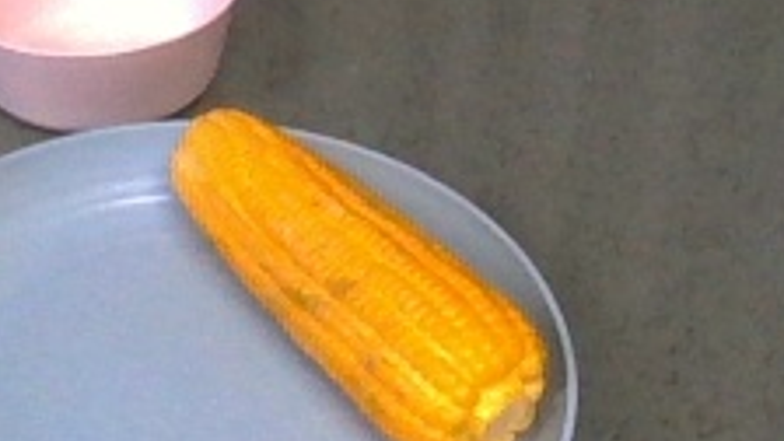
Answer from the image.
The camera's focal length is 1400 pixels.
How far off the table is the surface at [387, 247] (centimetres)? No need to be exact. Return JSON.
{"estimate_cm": 5}

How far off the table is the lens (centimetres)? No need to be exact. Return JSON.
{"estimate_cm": 31}

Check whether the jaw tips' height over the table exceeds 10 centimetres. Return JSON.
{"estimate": true}

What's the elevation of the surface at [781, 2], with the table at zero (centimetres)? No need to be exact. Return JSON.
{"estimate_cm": 0}

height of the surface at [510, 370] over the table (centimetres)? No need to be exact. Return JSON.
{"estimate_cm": 4}

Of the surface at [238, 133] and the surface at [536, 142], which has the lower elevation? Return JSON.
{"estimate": "surface at [536, 142]"}

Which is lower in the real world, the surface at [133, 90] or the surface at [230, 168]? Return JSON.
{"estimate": "surface at [133, 90]"}

